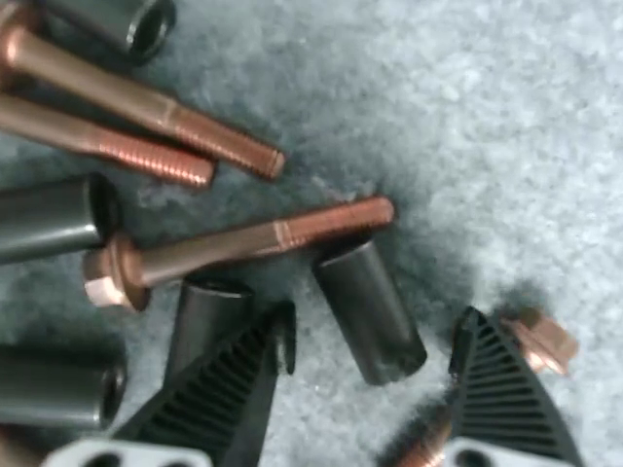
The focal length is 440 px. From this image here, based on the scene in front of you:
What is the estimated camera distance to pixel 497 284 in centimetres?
10.7

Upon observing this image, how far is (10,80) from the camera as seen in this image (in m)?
0.10

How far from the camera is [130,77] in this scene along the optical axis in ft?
0.32

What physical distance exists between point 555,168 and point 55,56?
11.4 cm

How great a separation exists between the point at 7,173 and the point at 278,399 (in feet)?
0.27

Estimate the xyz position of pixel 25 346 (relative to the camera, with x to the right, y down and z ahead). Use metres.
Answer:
(-0.070, 0.026, 0.103)

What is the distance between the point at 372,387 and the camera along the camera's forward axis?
0.359 feet

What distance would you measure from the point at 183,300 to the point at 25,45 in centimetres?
6.2

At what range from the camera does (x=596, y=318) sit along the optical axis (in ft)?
0.36

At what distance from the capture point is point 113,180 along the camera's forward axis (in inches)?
3.99

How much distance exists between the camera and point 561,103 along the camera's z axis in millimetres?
103

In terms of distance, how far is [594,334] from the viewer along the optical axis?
11.0 cm

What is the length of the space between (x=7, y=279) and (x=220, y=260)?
0.05 meters

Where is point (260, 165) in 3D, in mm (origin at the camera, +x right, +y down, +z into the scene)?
(-14, -15, 98)

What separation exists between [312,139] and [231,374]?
0.05 m

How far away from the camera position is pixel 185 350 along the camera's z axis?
0.319 ft

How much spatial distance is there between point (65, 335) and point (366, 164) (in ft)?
0.27

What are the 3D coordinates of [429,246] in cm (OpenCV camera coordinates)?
(2.6, 0.3, 10.6)
